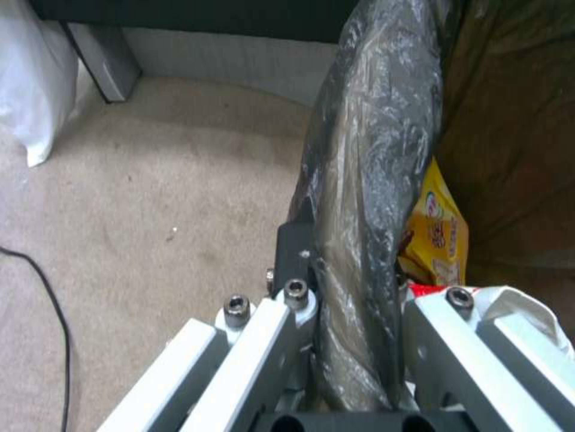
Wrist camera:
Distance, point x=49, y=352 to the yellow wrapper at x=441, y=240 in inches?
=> Somewhere around 24.2 inches.
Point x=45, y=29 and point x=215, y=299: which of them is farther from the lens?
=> Point x=45, y=29, I'd say.
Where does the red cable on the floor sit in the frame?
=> The cable on the floor is black, not red, and it's at the left edge of the frame.
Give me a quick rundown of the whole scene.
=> A gripper with light-coloured fingers is at the bottom of the view, with a long bunch of dark, see-through plastic running up between them. There's a yellow wrapper and some white and red packaging on the right, next to a dark brown surface. On the left is a beige floor with a black cable and a white bag.
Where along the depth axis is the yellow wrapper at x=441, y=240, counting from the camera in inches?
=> Around 10.0 inches.
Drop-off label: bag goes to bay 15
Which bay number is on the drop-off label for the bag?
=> The label says bay 15.
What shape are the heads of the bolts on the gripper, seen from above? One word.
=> Round
